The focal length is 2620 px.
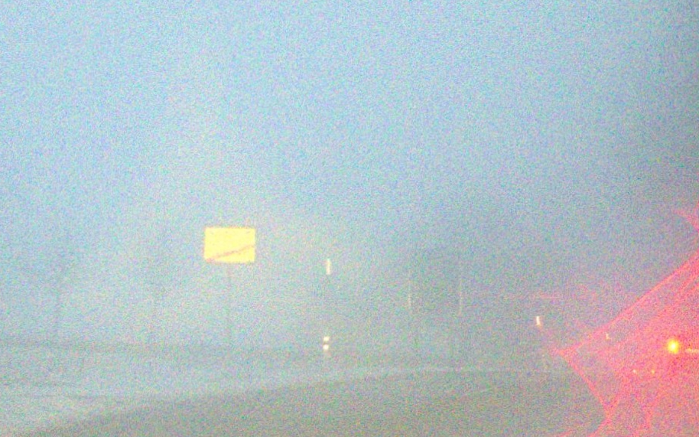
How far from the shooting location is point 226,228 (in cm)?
4507

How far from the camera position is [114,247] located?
147ft

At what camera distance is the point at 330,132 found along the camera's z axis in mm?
45084

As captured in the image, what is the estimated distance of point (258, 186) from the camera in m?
45.1

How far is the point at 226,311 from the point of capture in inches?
1772

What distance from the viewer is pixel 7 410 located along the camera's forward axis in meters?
26.7

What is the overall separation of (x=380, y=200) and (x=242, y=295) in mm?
2864

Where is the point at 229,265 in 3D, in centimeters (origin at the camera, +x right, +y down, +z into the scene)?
(-206, 79, 4510)

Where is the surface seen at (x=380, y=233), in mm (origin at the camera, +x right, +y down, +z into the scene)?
(532, 249, 45064)

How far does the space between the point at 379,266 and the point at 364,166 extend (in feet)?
5.67

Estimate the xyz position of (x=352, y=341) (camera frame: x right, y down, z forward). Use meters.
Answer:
(0.05, 2.43, 52.05)

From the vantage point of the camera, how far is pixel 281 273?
45.0 metres

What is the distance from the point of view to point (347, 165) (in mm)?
45078

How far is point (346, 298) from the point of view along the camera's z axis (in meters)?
45.1
